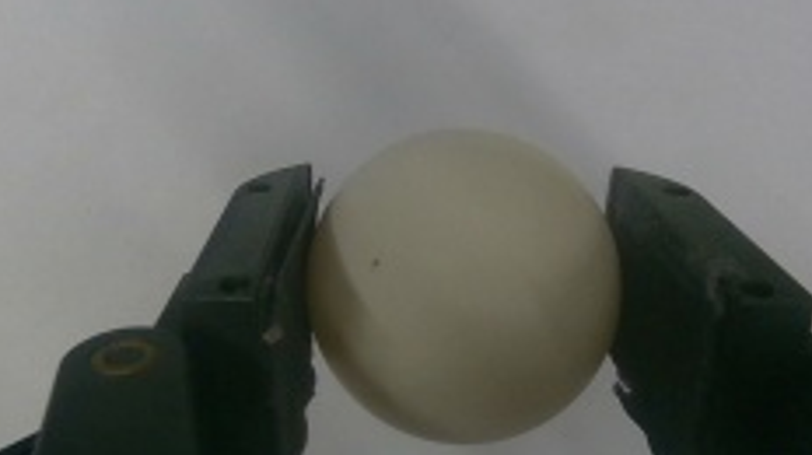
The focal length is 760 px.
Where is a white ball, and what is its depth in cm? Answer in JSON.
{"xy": [463, 288], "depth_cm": 8.0}
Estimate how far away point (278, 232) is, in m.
0.086
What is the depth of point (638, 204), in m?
0.091
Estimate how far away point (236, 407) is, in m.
0.074
